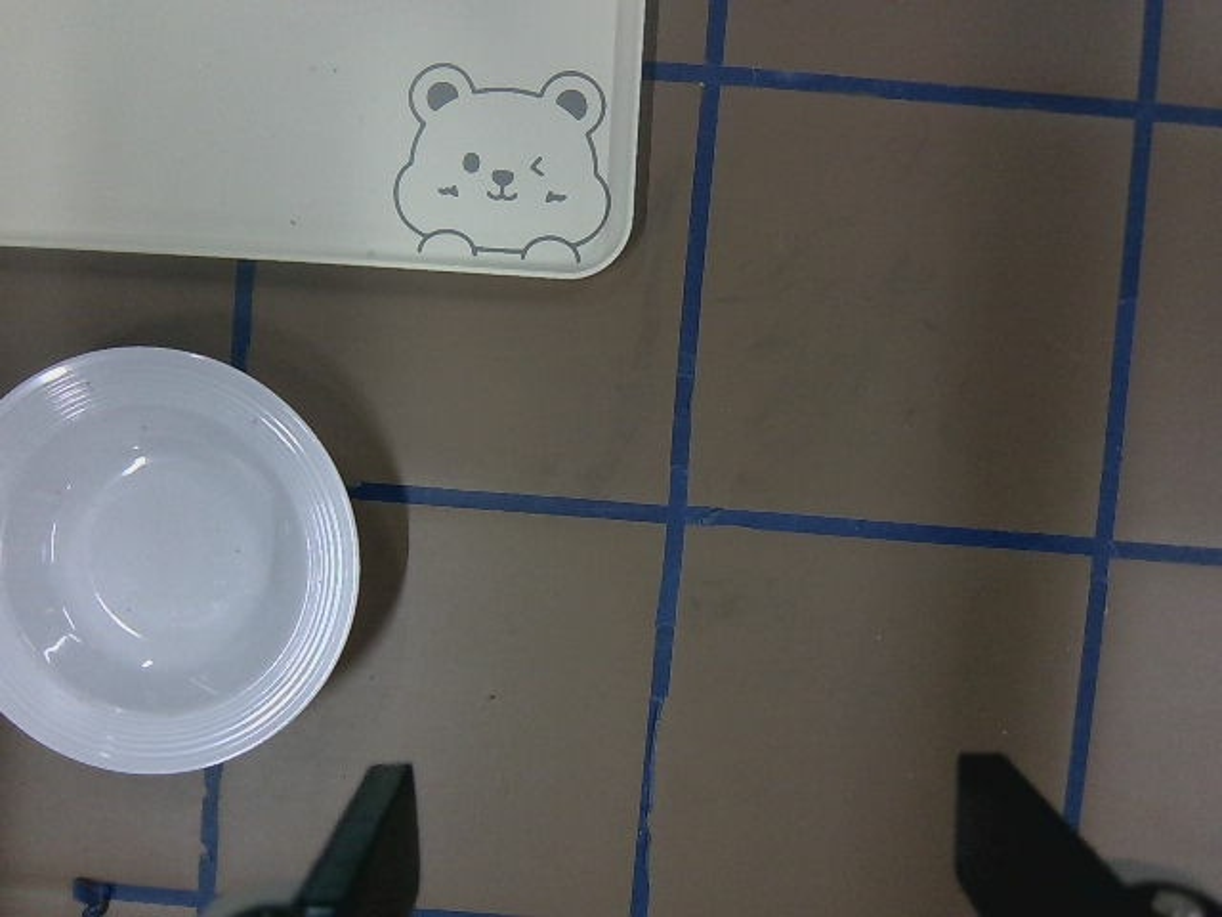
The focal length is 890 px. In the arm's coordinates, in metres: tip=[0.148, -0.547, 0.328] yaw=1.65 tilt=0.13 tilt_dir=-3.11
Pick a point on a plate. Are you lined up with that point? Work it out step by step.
Plate: pixel (180, 562)
Going straight down, the gripper lands at: (636, 571)
Offset right in the image ≈ -0.249 m
Offset up in the image ≈ 0.011 m
Image right, in the arm's axes = (cos(yaw), sin(yaw)) = (cos(1.65), sin(1.65)) = (-0.079, 0.997)
Image up, in the arm's axes = (-sin(yaw), cos(yaw)) = (-0.997, -0.079)
Move = offset right × image right + offset up × image up = -0.249 × (-0.079, 0.997) + 0.011 × (-0.997, -0.079) = (0.009, -0.249) m
Target = tip + move = (0.148, -0.547) + (0.009, -0.249) = (0.157, -0.796) m
Length of the move = √(0.009² + (-0.249)²) = 0.249 m
Lined up (within 0.02 m)? 0.249 ≥ 0.02, so no
